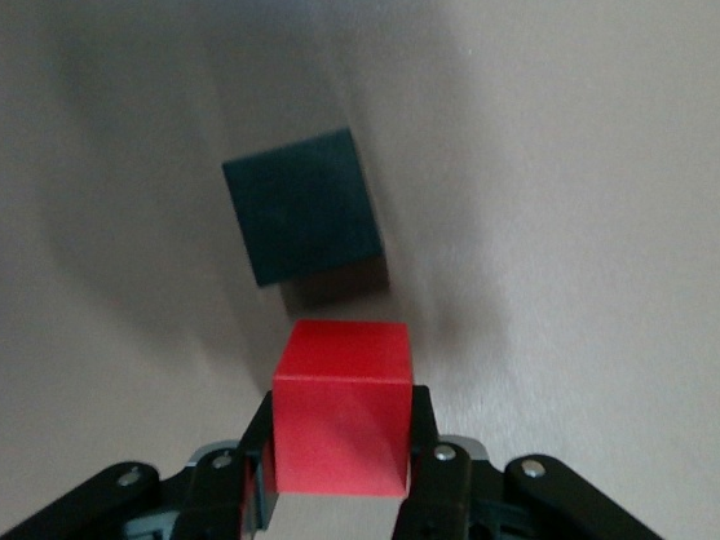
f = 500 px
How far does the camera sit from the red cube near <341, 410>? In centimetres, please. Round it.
12cm
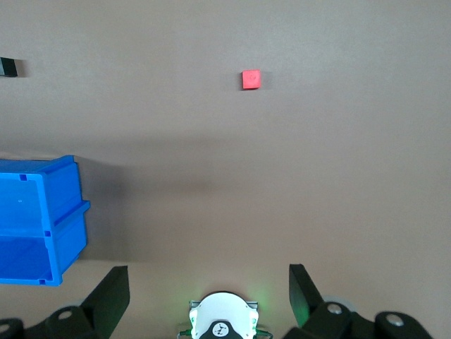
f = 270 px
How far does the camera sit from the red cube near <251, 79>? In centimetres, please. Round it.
56cm
